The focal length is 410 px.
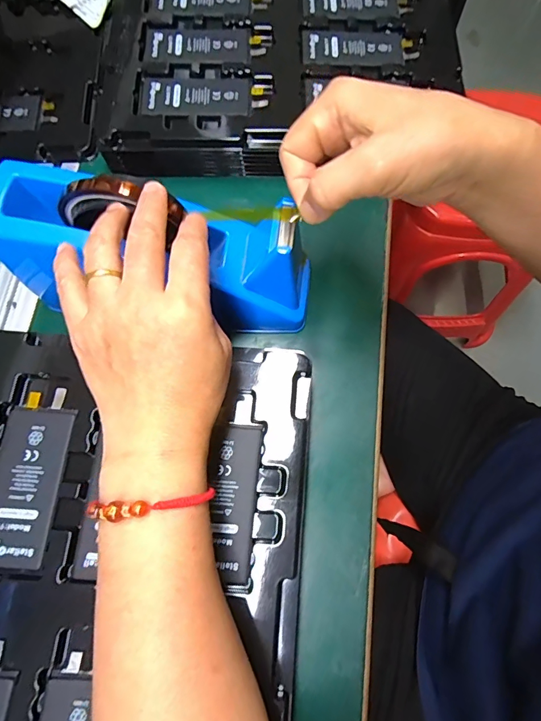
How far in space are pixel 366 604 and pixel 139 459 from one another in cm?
20.0

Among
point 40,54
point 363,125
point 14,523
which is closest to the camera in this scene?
point 363,125

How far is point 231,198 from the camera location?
1.355ft

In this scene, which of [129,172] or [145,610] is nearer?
[145,610]

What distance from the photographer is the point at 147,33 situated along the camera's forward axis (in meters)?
0.404

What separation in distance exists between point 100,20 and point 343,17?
251mm

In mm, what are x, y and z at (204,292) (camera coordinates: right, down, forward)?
(-33, -35, 218)

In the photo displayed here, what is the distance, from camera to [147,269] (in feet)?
0.700

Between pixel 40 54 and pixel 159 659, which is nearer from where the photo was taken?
pixel 159 659

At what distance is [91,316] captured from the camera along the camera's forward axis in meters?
0.217

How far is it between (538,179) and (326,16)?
31.6 cm

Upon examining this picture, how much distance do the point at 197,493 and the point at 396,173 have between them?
7.41 inches

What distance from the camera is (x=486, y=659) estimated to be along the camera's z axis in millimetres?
267

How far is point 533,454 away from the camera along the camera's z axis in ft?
1.181

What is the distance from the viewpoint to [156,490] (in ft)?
0.667

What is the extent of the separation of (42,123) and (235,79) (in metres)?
0.196

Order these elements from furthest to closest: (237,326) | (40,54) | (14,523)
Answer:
(40,54)
(237,326)
(14,523)

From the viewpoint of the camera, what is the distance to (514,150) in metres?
0.202

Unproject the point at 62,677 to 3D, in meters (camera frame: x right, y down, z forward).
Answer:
(-0.117, 0.182, 0.243)

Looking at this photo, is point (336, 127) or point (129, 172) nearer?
point (336, 127)

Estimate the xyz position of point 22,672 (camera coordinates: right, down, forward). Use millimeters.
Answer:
(-140, 179, 244)

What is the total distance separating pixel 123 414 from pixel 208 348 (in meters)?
0.054

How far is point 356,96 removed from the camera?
0.675 ft
